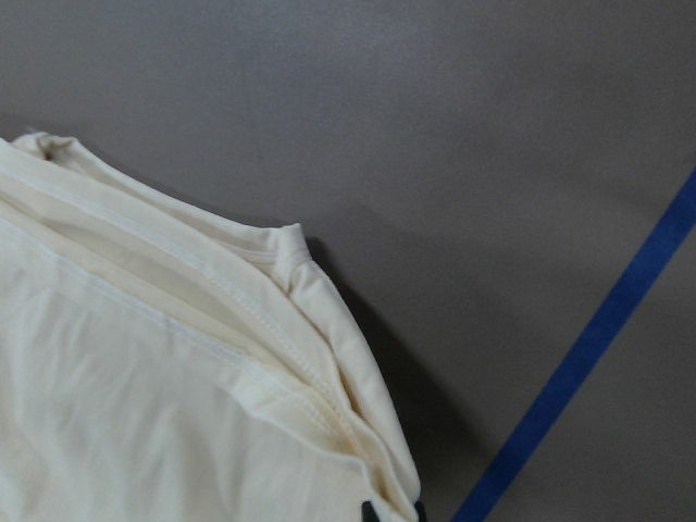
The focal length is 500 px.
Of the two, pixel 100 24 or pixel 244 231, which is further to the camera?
pixel 100 24

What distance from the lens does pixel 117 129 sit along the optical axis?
29.1 cm

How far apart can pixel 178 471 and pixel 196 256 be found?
97 millimetres

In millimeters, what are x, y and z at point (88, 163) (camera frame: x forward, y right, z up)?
(288, -149, 55)

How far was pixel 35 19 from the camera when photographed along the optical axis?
31.7 cm

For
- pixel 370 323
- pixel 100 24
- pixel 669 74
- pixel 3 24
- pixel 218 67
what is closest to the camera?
pixel 669 74

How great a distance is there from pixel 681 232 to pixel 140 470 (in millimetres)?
247

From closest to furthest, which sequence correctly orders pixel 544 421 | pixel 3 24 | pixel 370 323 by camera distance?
pixel 544 421 → pixel 370 323 → pixel 3 24

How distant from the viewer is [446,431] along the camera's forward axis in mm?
225

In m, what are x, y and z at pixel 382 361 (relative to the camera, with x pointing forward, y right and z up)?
(0.236, 0.015, -0.048)

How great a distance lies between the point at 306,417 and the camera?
0.194 meters

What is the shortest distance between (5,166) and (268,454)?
0.692 ft

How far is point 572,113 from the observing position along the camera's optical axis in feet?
0.653

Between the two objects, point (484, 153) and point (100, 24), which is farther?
point (100, 24)

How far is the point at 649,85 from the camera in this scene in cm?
18.7

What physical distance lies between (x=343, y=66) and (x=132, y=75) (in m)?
0.130

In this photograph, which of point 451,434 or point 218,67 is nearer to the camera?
point 451,434

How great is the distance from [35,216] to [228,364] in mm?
141

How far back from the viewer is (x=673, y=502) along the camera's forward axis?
0.190 meters

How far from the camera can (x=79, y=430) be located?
245mm

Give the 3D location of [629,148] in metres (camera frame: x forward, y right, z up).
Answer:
(0.191, 0.106, 0.042)

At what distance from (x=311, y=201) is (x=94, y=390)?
0.462 ft

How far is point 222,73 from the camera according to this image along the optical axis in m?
0.264
